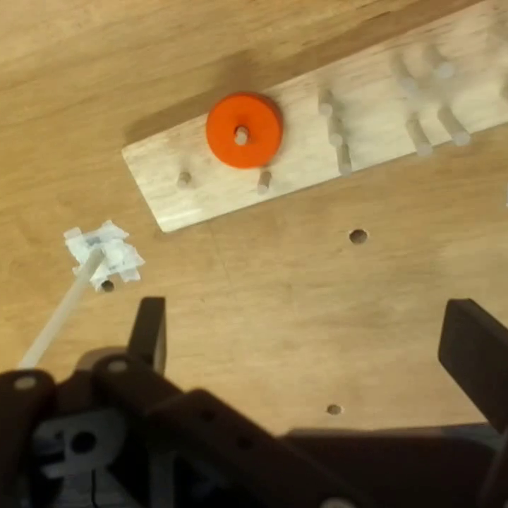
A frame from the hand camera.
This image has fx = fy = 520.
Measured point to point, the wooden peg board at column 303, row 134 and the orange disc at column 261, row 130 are 2.5 cm apart.
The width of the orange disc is 3.6 cm.
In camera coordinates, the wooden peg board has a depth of 25.7 cm.
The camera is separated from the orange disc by 24.4 cm.
